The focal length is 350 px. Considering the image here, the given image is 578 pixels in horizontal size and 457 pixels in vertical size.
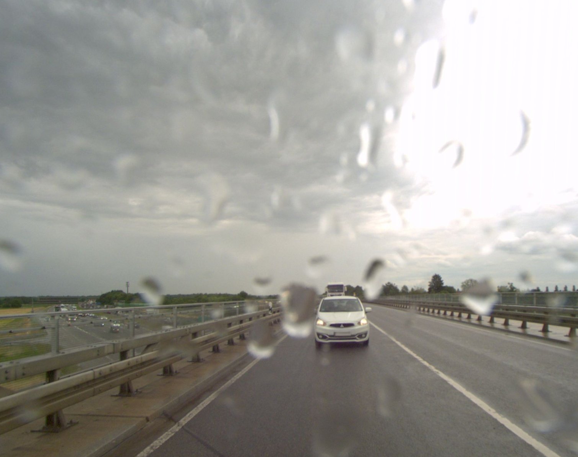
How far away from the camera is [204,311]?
37.2 ft

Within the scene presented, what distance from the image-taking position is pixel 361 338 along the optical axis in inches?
389

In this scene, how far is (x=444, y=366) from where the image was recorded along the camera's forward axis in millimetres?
6851

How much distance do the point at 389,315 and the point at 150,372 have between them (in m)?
20.7

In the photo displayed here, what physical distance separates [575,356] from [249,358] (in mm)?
8053

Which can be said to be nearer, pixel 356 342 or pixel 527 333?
pixel 356 342

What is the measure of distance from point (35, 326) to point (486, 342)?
1079cm

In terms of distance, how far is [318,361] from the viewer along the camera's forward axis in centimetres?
813

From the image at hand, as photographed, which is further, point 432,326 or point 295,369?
point 432,326

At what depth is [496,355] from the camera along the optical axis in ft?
25.3

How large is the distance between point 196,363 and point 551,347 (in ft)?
30.4

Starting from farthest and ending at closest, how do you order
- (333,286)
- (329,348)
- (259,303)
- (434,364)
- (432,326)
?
(333,286)
(259,303)
(432,326)
(329,348)
(434,364)

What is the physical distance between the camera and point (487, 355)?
7831 millimetres

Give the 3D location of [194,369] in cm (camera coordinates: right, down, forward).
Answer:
(-205, 306, 748)

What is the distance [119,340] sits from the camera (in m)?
6.92

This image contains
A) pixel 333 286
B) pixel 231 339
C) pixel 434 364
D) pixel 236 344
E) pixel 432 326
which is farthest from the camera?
pixel 333 286

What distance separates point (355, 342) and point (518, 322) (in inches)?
259

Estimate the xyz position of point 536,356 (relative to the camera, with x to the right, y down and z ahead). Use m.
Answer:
(5.96, 2.99, 7.29)

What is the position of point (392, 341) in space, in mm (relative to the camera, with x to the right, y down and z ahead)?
(3531, 3744, 11001)

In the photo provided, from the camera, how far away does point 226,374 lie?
716 centimetres

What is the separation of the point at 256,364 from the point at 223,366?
2.65 feet

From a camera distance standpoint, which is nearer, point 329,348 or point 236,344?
point 329,348

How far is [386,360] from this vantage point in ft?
26.0
